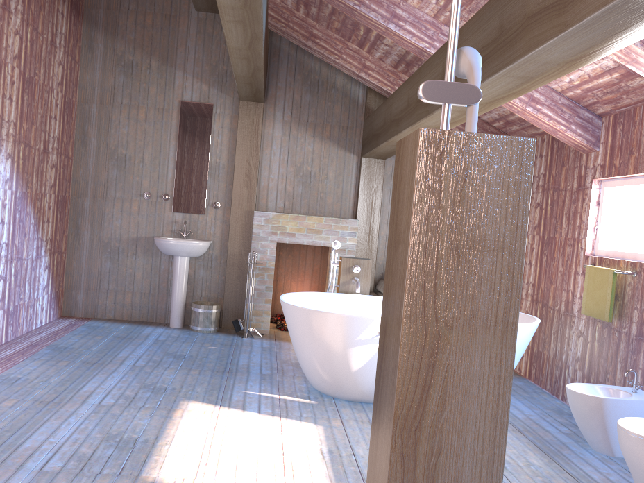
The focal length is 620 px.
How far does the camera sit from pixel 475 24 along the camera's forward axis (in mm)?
3148

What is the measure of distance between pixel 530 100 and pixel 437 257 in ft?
12.2

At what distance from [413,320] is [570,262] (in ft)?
13.3

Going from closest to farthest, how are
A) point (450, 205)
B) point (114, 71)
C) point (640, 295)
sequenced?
point (450, 205), point (640, 295), point (114, 71)

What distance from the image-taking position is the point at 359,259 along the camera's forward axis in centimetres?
533

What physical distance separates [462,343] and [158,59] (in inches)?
237

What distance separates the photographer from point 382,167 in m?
6.73

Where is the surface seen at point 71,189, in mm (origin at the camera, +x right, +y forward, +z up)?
(-2675, 6534, 553)

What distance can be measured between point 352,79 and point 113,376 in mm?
4041

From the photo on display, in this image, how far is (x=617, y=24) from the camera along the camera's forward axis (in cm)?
202

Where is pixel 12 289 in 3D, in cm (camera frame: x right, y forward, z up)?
(-266, 525, -41)

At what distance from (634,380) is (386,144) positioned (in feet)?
9.02

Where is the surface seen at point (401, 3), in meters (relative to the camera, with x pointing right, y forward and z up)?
(0.58, 4.52, 1.75)

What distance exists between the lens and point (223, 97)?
6636 millimetres

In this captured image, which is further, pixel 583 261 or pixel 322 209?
pixel 322 209

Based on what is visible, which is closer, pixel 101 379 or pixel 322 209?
pixel 101 379

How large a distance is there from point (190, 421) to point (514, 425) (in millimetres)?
2144

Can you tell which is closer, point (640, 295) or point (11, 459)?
point (11, 459)

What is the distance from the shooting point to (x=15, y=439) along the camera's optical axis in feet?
10.3

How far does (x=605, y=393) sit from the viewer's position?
3898 millimetres

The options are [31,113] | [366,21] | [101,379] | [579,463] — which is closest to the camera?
[579,463]

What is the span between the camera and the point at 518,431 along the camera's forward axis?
4.02 metres

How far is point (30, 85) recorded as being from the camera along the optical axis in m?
5.28
